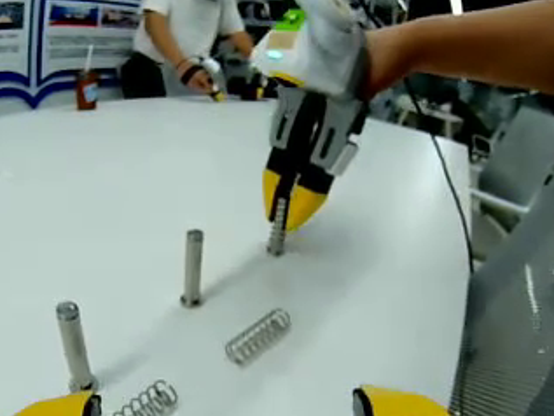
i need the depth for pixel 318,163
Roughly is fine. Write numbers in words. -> Thirty centimetres
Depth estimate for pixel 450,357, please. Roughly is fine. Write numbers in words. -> Twenty-five centimetres
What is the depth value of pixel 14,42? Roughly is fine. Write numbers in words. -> One hundred sixty-six centimetres
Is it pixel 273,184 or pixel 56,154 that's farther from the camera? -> Pixel 56,154
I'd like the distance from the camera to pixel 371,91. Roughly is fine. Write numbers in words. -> Twenty-nine centimetres
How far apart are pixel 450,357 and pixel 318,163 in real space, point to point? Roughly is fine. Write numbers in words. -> Nineteen centimetres
